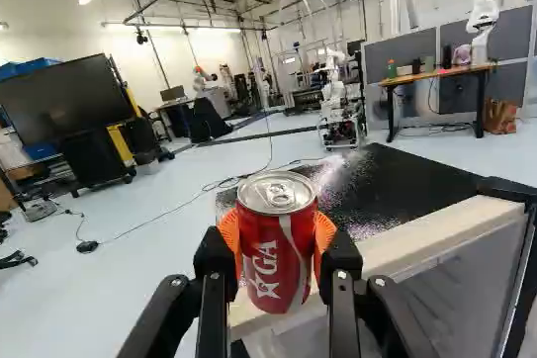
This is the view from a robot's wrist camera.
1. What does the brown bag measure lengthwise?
~0.36 m.
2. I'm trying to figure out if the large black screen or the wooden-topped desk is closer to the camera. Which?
The wooden-topped desk.
